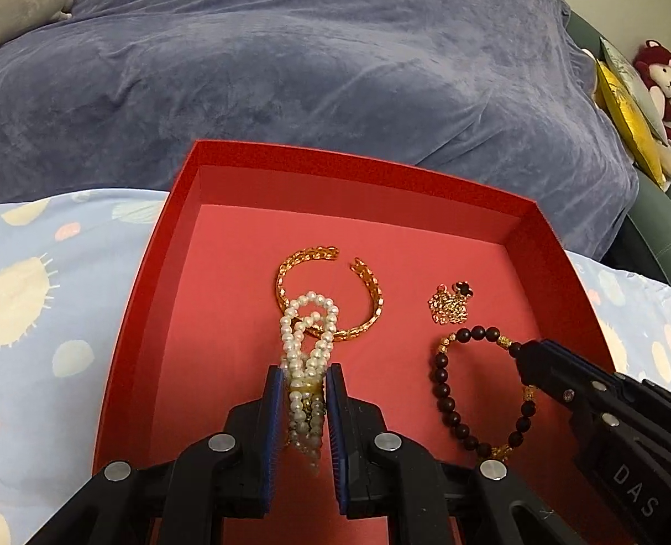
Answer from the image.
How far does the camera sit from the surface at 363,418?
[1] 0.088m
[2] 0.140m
1
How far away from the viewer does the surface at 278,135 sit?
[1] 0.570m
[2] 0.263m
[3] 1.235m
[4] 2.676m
1
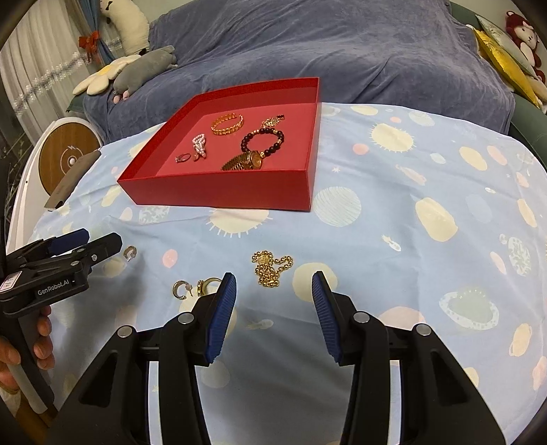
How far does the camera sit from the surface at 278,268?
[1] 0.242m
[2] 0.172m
2
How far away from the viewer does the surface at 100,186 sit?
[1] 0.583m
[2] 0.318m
2
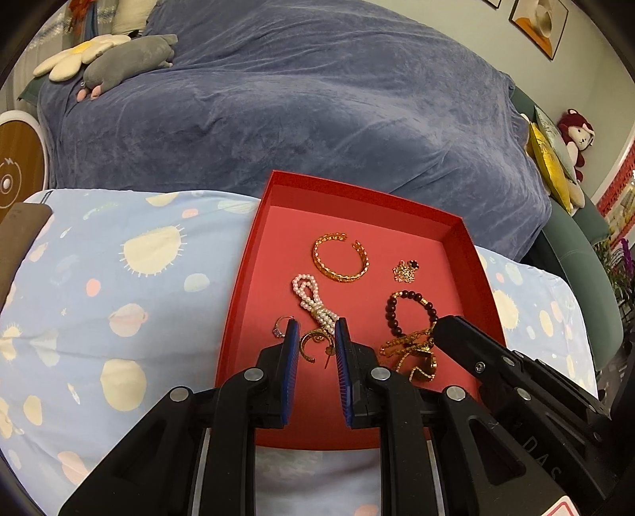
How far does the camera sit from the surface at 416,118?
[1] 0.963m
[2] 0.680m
2
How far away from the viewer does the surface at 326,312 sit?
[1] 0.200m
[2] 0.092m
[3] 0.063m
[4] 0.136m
1
